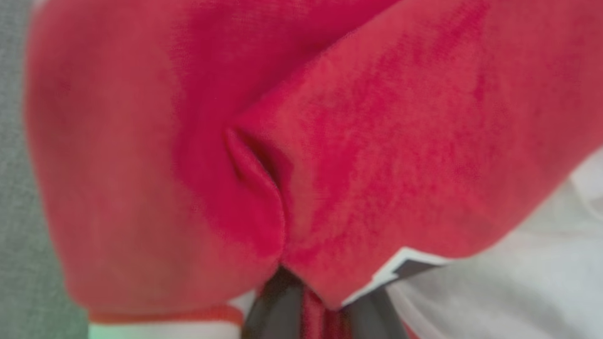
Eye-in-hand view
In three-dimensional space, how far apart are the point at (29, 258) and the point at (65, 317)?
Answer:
Approx. 2.0 centimeters.
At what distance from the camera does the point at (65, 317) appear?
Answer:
Approx. 9.1 centimeters.
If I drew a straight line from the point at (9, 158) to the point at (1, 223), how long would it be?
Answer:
Approx. 1.9 centimeters.
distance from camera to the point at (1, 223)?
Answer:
Approx. 9.5 centimeters.
